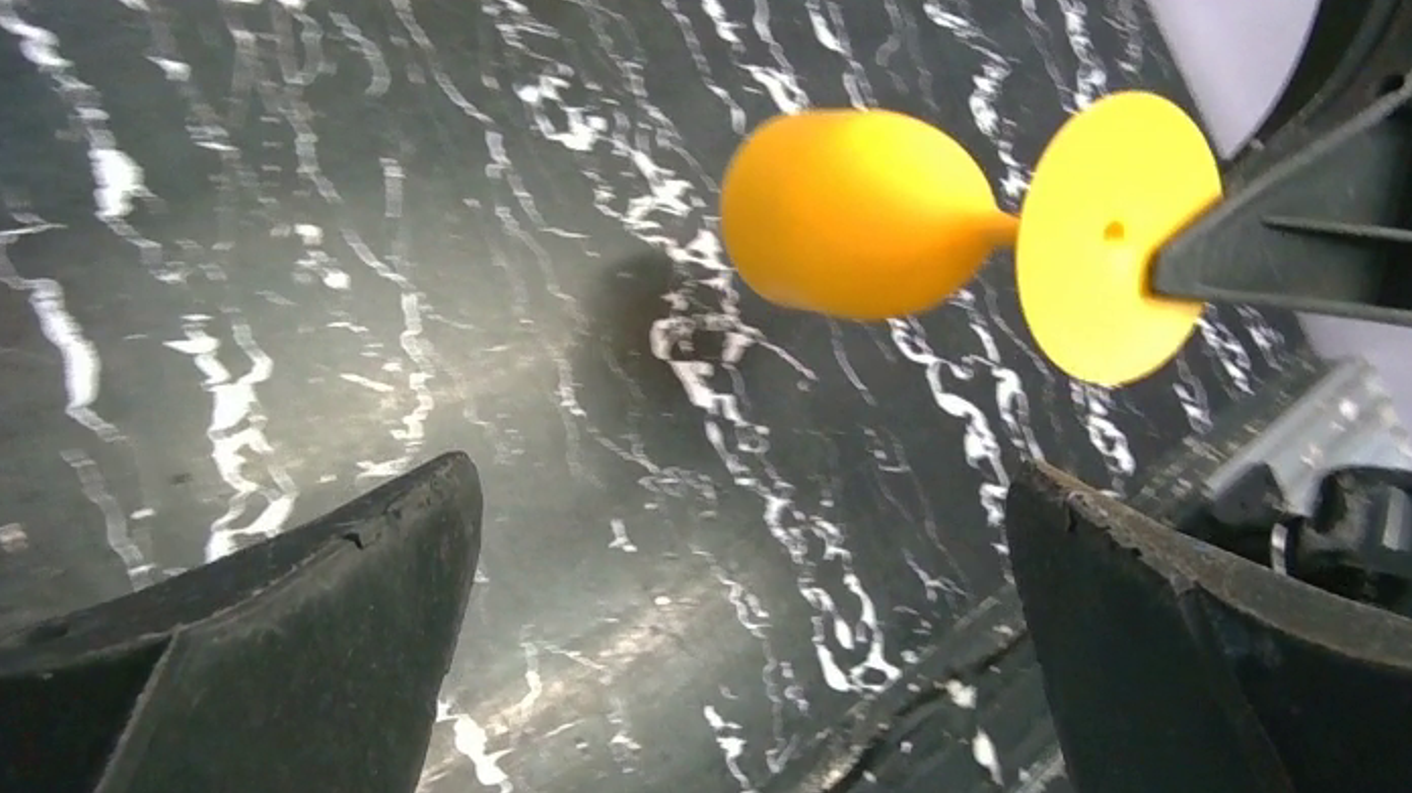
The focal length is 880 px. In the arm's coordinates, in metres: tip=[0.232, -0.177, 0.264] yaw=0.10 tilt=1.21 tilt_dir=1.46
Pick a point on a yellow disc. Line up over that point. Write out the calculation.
Yellow disc: at (1126, 175)
Going straight down, the gripper lands at: (450, 556)
Offset right in the image ≈ 0.111 m
Offset up in the image ≈ 0.086 m
Image right, in the arm's axes = (cos(yaw), sin(yaw)) = (cos(0.10), sin(0.10)) = (0.995, 0.100)
Image up, in the arm's axes = (-sin(yaw), cos(yaw)) = (-0.100, 0.995)
Move = offset right × image right + offset up × image up = 0.111 × (0.995, 0.100) + 0.086 × (-0.100, 0.995) = (0.102, 0.097) m
Goal = tip + move = (0.232, -0.177) + (0.102, 0.097) = (0.334, -0.080) m
Distance to move = √(0.102² + 0.097²) = 0.141 m
Lined up already (within 0.02 m)? 0.141 ≥ 0.02, so no
